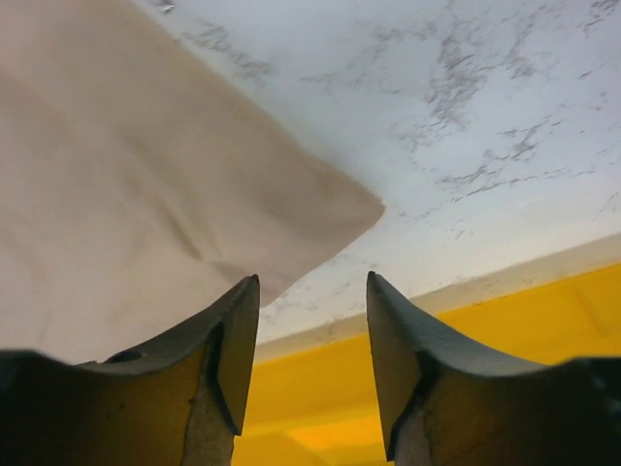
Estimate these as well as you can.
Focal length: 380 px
Input: What is the distance between the surface at <215, 372> and the surface at <502, 284>, measured point to point? (in cm) Digits only.
Output: 20.3
Input: How far does the surface at <502, 284> lie from the point of view of this shot? (in cm) Digits only.
Output: 23.5
Input: I need to know which of the surface at <467, 225> and the surface at <213, 70> is farther from the camera.
Output: surface at <467, 225>
Input: need distance the surface at <564, 23> to the surface at <467, 225>
(in cm) Digits only.
Output: 10.0
Input: Which one is less deep in the scene, the surface at <373, 156> or the surface at <215, 372>?
Output: surface at <215, 372>
Input: Depth reading at the surface at <564, 23>? (in cm) Digits only.
Output: 14.2
Input: how far between the surface at <456, 324> and the surface at <373, 156>
(in cm) Digits only.
Output: 12.8
Input: How far off is the surface at <456, 324> from whoever took this picture? (in cm) Digits only.
Output: 24.3
